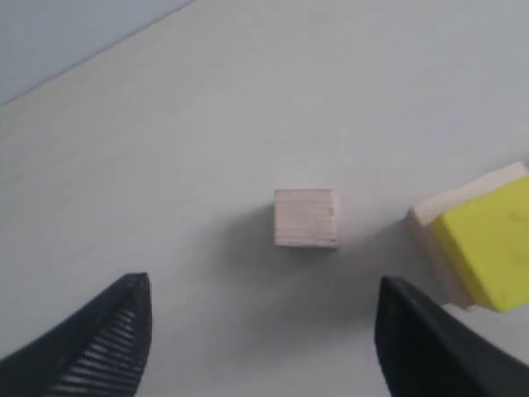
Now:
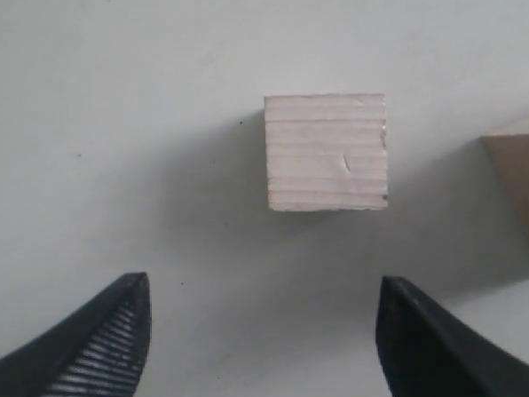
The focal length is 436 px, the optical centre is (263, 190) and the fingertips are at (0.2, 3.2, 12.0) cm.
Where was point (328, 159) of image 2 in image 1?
[305, 220]
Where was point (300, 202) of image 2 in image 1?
[291, 241]
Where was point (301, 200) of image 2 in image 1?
[291, 240]
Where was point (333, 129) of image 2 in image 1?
[307, 205]
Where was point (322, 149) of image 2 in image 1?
[302, 215]
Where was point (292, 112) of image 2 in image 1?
[288, 197]
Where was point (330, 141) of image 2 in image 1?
[306, 211]
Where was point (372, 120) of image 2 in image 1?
[326, 202]
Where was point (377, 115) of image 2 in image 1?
[328, 200]
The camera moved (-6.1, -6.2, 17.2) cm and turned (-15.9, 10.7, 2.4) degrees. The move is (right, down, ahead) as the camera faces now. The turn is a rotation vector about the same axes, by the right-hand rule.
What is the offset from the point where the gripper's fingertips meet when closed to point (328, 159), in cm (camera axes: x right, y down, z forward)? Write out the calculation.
In image 1: (305, 220)
Lens distortion: small
With the camera's turn undone = (305, 220) rotated by (15.9, -10.7, -2.4) degrees = (221, 97)
Disparity in x = 221 - 328 = -107 px
Pixels from centre = 221 - 263 = -42 px
Depth = (focal length · move right - pixels from centre · move ahead) / disparity = (436 · (-6.1) - (-42) · 17.2) / (-107) = (-2659.6 - (-722.4)) / (-107) = -1937.2 / (-107) = 18.1 cm
Right of the camera = (x - centre x) · depth / focal length = (328 - 263) · 18.1 / 436 = 2.7 cm
Down from the camera = (y - centre y) · depth / focal length = (159 - 190) · 18.1 / 436 = -1.3 cm
From the fingertips = (right, down, depth) - fingertips = (2.7, -1.3, 18.1) - (0.2, 3.2, 12.0) = (2.5, -4.5, 6.1) cm
Between the fingers? no
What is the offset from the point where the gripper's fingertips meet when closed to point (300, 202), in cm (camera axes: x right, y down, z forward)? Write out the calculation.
In image 1: (291, 241)
Lens distortion: small
With the camera's turn undone = (291, 241) rotated by (15.9, -10.7, -2.4) degrees = (208, 119)
Disparity in x = 208 - 300 = -92 px
Pixels from centre = 208 - 263 = -55 px
Depth = (focal length · move right - pixels from centre · move ahead) / disparity = (436 · (-6.1) - (-55) · 17.2) / (-92) = (-2659.6 - (-946)) / (-92) = -1713.6 / (-92) = 18.6 cm
Right of the camera = (x - centre x) · depth / focal length = (300 - 263) · 18.6 / 436 = 1.6 cm
Down from the camera = (y - centre y) · depth / focal length = (202 - 190) · 18.6 / 436 = 0.5 cm
From the fingertips = (right, down, depth) - fingertips = (1.6, 0.5, 18.6) - (0.2, 3.2, 12.0) = (1.4, -2.7, 6.6) cm
Between the fingers? no
